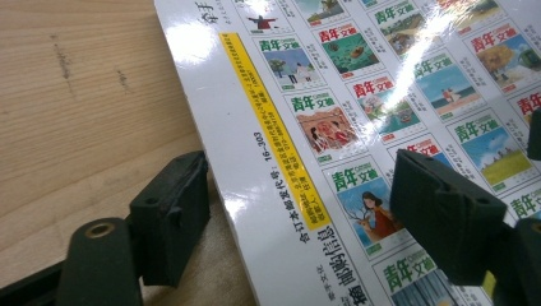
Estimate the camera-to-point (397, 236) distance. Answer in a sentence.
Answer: It's about 9.2cm away.
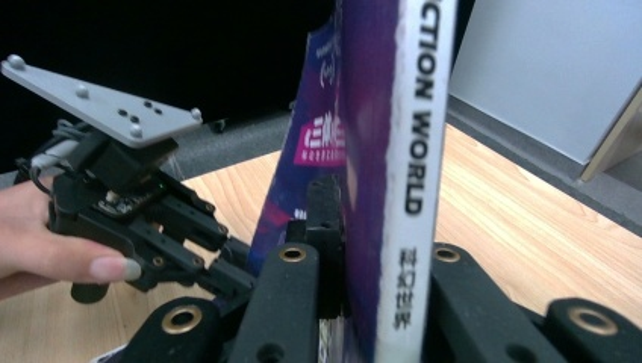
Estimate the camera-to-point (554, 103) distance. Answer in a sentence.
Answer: It's about 130.3cm away.
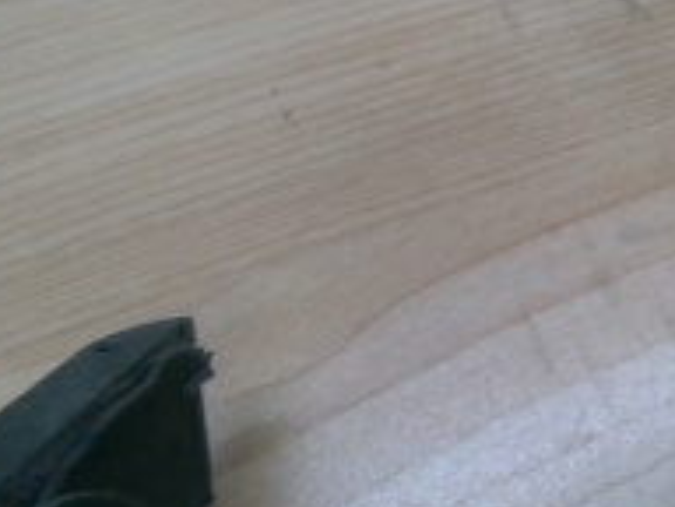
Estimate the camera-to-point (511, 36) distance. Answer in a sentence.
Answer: It's about 13.3cm away.
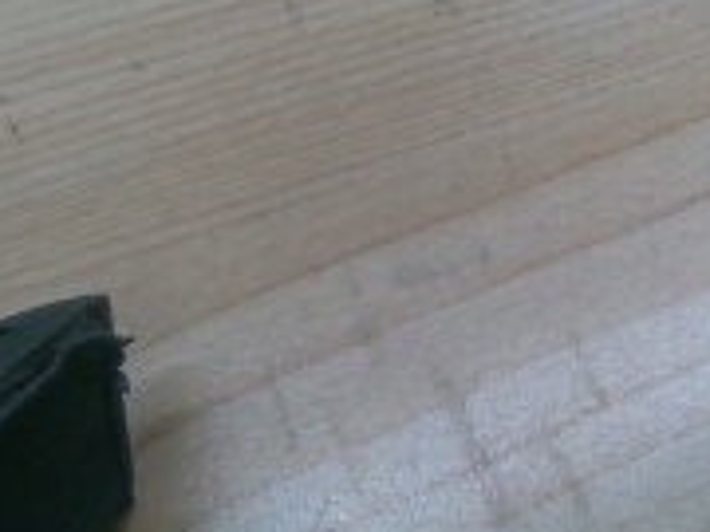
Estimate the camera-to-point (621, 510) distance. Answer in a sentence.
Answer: It's about 9.3cm away.
